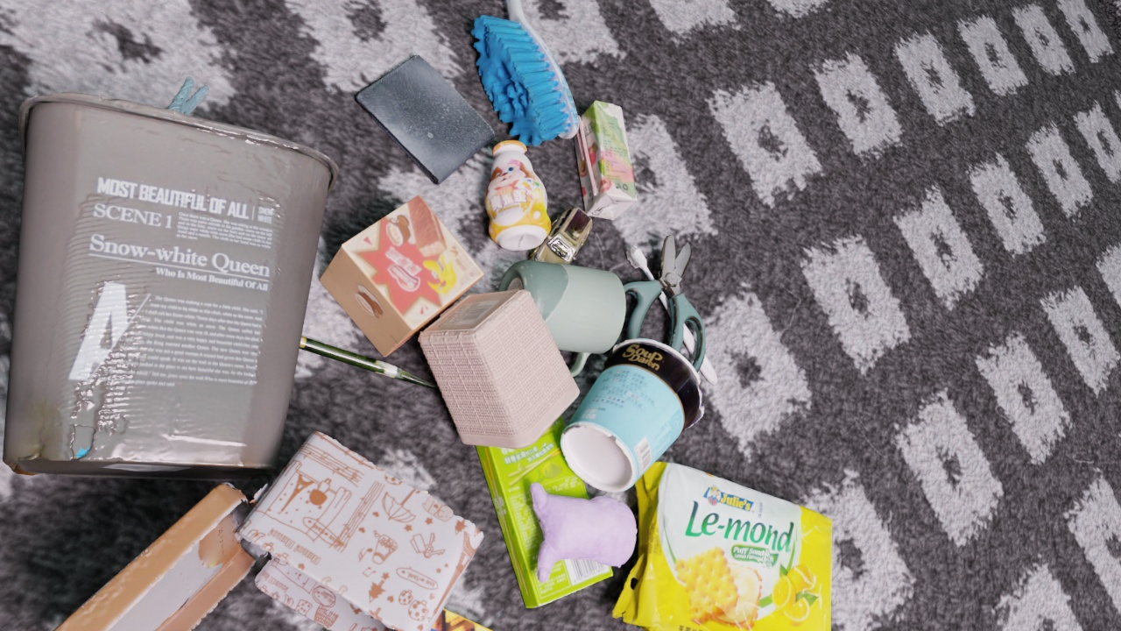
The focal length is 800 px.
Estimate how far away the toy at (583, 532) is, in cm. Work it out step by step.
Edges: (539, 524), (636, 524)
True span ~ 8.6 cm
Span in pixels = 636 - 539 = 97 px
Depth = focal length * true span / span in pixels = 800 * 8.6 / 97 = 70.9 cm
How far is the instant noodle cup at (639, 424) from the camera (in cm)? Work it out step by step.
Edges: (683, 356), (571, 470)
True span ~ 15.0 cm
Span in pixels = sqrt((683 - 571)**2 + (470 - 356)**2) = 160 px
Depth = focal length * true span / span in pixels = 800 * 15.0 / 160 = 75.0 cm
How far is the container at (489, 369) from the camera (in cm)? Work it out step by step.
Edges: (461, 300), (534, 443)
True span ~ 14.0 cm
Span in pixels = sqrt((534 - 461)**2 + (443 - 300)**2) = 161 px
Depth = focal length * true span / span in pixels = 800 * 14.0 / 161 = 69.6 cm
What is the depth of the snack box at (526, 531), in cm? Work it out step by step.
Edges: (521, 448), (569, 594)
True span ~ 14.1 cm
Span in pixels = sqrt((569 - 521)**2 + (594 - 448)**2) = 154 px
Depth = focal length * true span / span in pixels = 800 * 14.1 / 154 = 73.2 cm
